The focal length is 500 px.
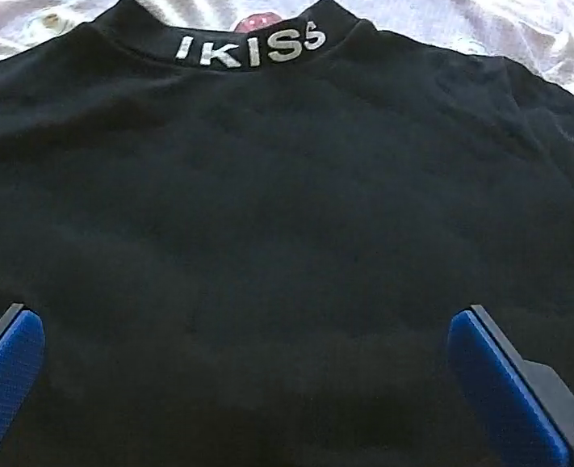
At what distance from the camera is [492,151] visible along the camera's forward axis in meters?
0.269

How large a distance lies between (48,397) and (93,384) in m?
0.018

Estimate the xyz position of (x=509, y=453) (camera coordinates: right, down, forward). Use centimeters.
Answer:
(4.5, 4.5, 8.6)

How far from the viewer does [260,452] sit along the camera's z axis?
16.7 cm

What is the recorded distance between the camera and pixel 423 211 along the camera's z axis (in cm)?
24.1

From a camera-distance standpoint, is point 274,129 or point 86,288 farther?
point 274,129

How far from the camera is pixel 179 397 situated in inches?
6.83

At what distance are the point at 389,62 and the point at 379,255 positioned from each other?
0.136 meters

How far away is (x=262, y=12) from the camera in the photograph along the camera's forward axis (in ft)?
1.040

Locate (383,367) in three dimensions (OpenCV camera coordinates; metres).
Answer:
(0.039, 0.055, 0.195)

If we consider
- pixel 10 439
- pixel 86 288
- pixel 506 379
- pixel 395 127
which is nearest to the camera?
pixel 506 379

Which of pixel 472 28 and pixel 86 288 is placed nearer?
pixel 86 288

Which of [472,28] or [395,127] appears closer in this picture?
[395,127]

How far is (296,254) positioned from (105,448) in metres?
0.113

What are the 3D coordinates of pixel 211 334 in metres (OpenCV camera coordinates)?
(-0.029, 0.040, 0.191)

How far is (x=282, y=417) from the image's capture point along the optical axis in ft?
0.577

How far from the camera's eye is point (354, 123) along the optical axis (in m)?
0.265

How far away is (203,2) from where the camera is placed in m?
0.308

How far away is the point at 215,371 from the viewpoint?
18.2 centimetres

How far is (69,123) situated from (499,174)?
0.762ft

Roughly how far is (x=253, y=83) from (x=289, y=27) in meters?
0.043

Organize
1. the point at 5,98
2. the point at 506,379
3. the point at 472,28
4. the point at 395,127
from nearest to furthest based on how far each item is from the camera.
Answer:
the point at 506,379
the point at 5,98
the point at 395,127
the point at 472,28

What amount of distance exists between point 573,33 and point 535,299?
11.34 inches
